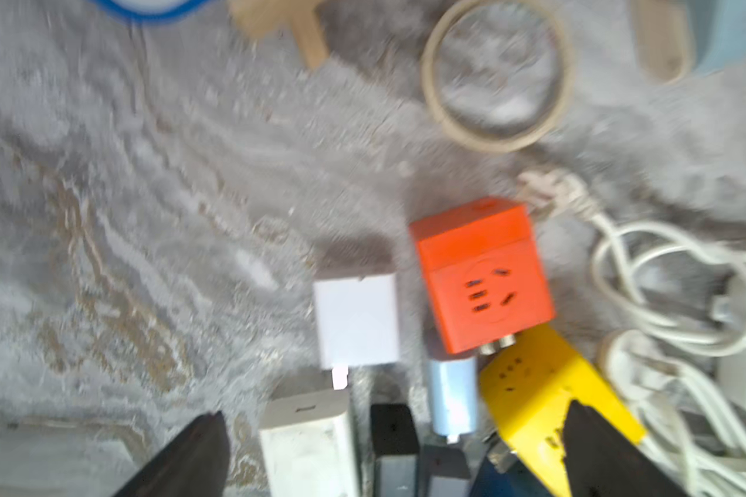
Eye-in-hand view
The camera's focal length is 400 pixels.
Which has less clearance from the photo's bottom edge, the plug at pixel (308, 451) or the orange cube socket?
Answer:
the plug
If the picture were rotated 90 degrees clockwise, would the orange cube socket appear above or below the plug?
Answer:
below
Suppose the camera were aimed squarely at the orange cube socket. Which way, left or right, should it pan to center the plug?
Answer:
left
